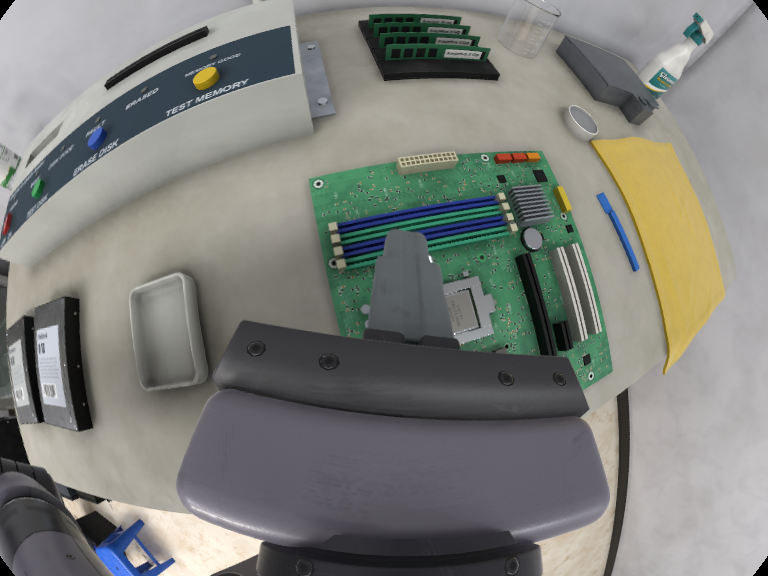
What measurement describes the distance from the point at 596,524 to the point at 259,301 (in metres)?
2.04

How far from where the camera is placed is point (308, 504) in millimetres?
36

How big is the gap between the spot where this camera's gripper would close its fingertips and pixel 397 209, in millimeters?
83

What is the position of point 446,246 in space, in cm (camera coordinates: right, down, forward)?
(4.8, -3.2, 21.1)

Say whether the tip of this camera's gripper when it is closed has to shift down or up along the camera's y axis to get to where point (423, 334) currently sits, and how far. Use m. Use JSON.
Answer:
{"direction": "down", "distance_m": 0.033}

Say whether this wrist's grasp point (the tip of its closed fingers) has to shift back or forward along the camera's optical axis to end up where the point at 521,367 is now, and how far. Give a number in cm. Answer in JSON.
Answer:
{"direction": "back", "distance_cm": 8.5}

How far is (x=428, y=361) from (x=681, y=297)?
44.1cm

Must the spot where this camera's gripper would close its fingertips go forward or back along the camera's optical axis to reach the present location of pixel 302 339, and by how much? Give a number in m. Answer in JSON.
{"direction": "back", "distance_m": 0.087}

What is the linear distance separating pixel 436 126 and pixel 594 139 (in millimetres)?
237

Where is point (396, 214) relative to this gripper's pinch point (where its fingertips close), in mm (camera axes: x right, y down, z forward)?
(-1, -38, 62)

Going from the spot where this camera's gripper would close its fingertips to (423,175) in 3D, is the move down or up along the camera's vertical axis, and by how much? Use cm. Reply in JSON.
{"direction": "up", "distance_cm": 7.9}

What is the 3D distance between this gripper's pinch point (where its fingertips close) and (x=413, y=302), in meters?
0.06

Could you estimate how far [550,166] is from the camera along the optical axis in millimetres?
250

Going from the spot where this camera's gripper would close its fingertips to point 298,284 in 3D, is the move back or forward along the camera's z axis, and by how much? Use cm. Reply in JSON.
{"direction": "forward", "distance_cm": 5.7}

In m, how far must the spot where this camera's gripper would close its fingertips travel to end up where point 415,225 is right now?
0.07

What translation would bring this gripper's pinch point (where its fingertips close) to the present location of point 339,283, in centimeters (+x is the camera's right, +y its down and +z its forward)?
(-4.3, 1.5, 5.6)

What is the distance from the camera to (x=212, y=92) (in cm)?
15.5

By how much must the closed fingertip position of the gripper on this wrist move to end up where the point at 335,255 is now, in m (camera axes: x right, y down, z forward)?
(-0.045, -0.004, 0.046)

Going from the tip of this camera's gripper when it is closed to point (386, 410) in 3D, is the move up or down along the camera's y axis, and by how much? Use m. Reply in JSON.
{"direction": "down", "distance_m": 0.044}

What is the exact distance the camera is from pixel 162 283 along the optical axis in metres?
0.19
